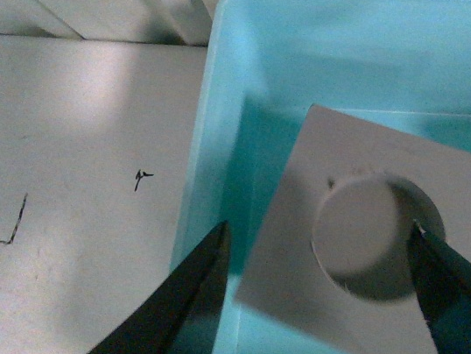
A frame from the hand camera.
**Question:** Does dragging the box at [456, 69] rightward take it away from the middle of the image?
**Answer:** yes

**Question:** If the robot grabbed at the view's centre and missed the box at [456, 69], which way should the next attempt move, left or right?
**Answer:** right

